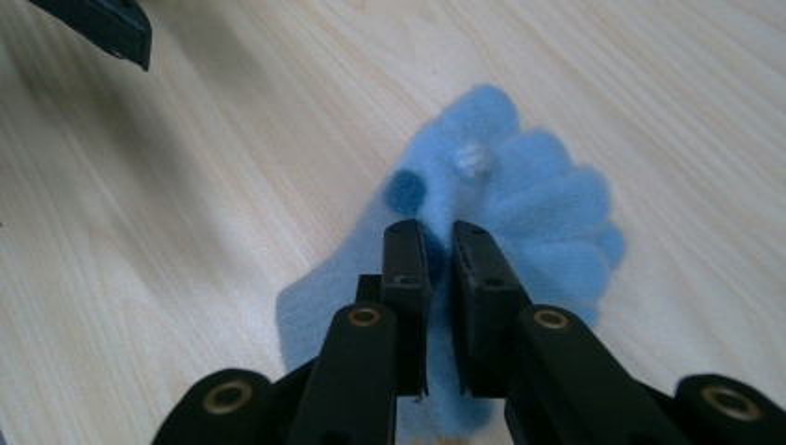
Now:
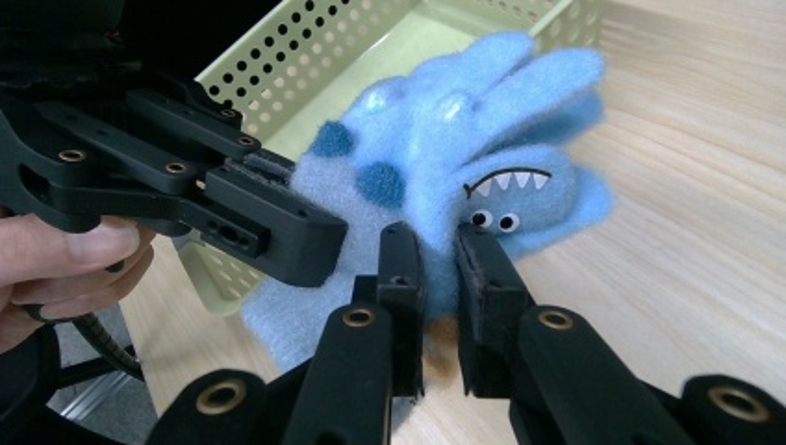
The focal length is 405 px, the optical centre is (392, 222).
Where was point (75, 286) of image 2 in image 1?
out of view
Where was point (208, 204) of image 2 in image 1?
moved
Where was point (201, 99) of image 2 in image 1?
moved
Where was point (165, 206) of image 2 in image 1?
moved
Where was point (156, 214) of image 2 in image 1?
moved
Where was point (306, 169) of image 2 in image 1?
moved
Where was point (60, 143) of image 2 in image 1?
out of view
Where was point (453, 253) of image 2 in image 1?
moved
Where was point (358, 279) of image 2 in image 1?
on the gripper
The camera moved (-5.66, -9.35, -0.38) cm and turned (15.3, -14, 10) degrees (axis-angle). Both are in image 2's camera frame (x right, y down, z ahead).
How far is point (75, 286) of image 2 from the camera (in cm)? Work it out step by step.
In image 1: out of view, so can't triangulate
Depth by eye ≈ 14.9 cm
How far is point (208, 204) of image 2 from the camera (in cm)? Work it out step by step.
In image 1: it moved, so can't triangulate
Depth by eye ≈ 11.0 cm
